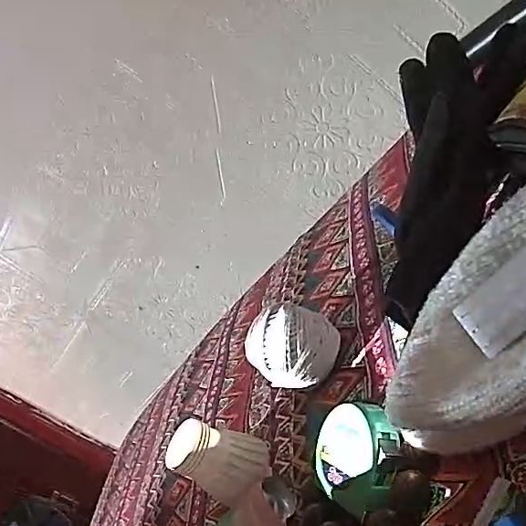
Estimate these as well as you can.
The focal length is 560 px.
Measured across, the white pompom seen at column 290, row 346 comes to 2.5 inches.
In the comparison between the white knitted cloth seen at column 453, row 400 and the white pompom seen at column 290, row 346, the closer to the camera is the white knitted cloth.
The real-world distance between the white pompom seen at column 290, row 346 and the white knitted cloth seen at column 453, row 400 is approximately 6.9 inches.
